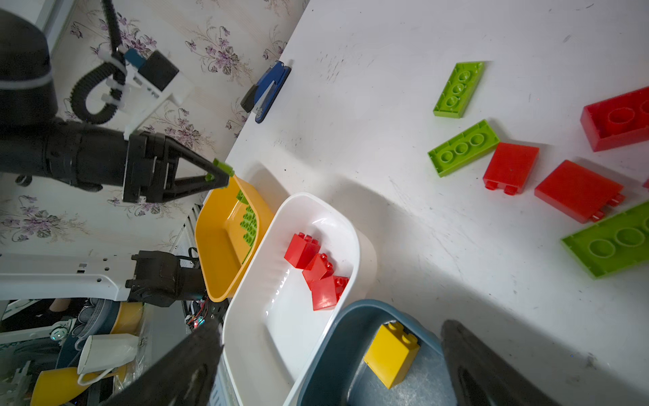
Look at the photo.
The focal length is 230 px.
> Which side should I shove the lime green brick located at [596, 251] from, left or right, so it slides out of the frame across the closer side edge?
Left.
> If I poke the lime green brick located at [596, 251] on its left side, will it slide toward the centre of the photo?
No.
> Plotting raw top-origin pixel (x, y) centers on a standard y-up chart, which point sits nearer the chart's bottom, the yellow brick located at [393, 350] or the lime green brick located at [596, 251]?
The lime green brick.
